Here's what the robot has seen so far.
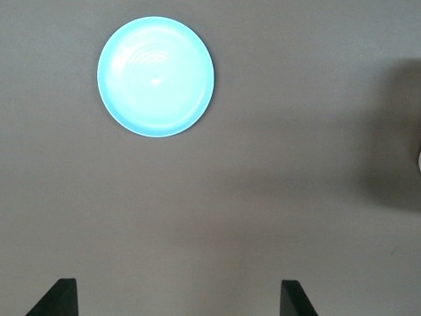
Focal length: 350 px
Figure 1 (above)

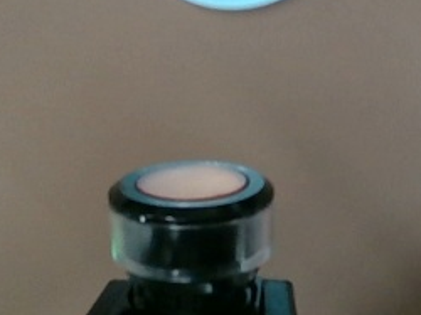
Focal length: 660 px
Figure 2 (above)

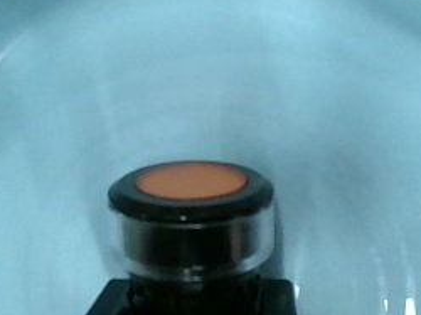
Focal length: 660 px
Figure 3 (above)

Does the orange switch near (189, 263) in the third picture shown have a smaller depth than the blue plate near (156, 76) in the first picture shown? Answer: yes
